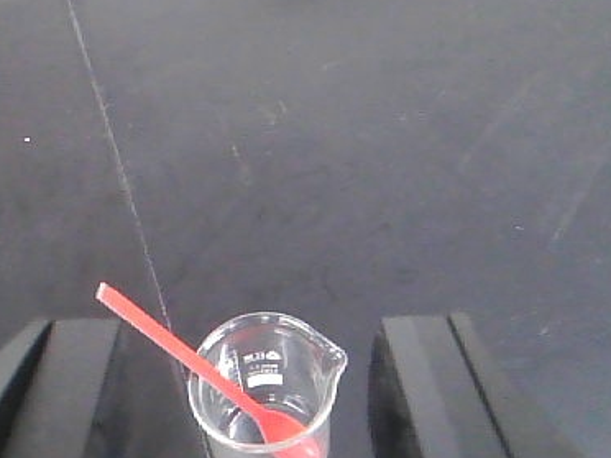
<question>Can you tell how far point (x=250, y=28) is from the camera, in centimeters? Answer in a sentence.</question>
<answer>Along the camera's viewing axis, point (x=250, y=28) is 55.2 centimeters out.</answer>
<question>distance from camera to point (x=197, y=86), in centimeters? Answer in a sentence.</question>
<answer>From the viewpoint of this photo, point (x=197, y=86) is 52.0 centimeters away.</answer>
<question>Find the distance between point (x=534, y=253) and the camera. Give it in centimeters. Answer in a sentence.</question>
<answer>From the viewpoint of this photo, point (x=534, y=253) is 44.1 centimeters away.</answer>
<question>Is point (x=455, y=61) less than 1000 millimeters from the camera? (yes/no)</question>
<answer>yes</answer>
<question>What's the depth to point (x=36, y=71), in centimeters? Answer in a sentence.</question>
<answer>The distance from the camera to point (x=36, y=71) is 53.3 centimeters.</answer>
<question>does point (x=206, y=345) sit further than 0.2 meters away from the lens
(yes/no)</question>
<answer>yes</answer>
